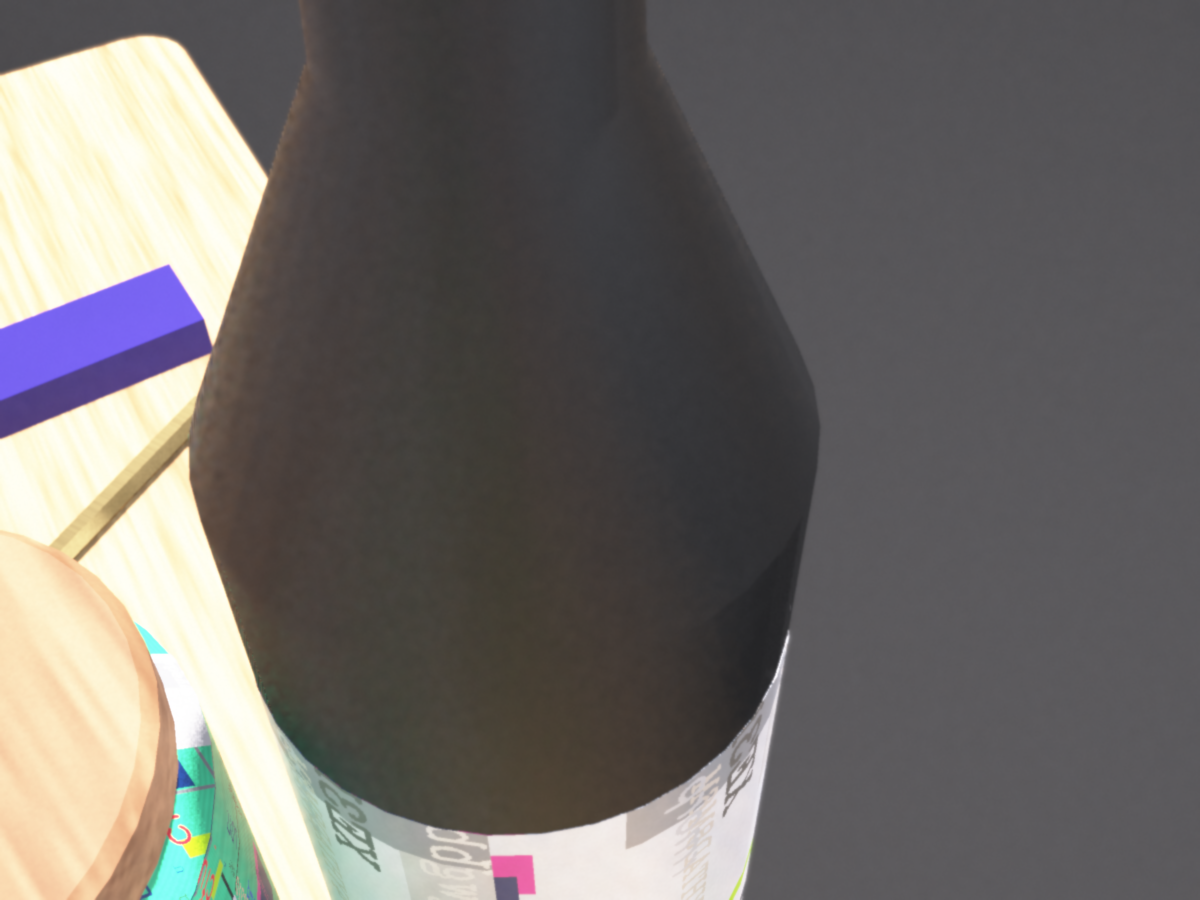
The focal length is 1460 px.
More than 0.12 m between the camera and the spot at pixel (771,368)?
[1] No [2] Yes
Answer: [2]
What's the 3D distance the spot at pixel (755,228) to the spot at pixel (771,787)?
[1] 1.145 m [2] 0.295 m [3] 0.581 m
Answer: [3]
Is the distance from the camera to the spot at pixel (723,243) greater than the distance to the spot at pixel (771,787)?
[1] Yes [2] No
Answer: [2]
The spot at pixel (1001,10) vs the spot at pixel (3,373), which is nearer the lens?
[1] the spot at pixel (1001,10) [2] the spot at pixel (3,373)
Answer: [2]
